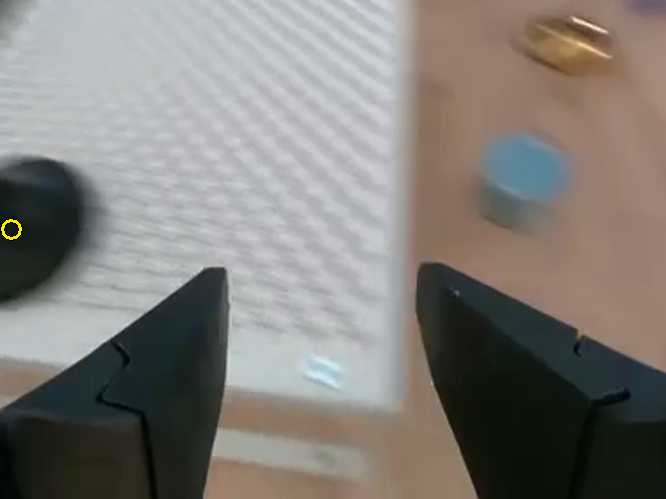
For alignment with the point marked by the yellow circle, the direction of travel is left.
